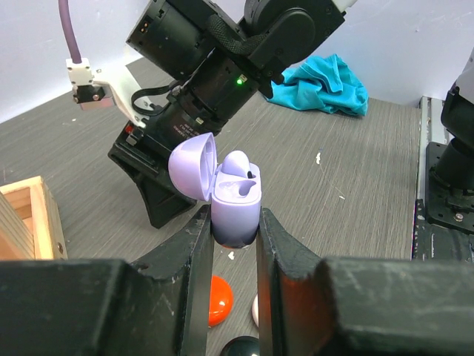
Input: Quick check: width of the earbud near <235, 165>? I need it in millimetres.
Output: 13 mm
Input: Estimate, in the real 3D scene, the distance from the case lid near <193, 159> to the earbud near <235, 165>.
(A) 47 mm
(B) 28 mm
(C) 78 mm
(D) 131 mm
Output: B
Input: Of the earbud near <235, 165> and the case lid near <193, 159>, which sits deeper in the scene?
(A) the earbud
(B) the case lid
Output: A
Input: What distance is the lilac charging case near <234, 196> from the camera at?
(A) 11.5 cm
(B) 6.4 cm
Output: A
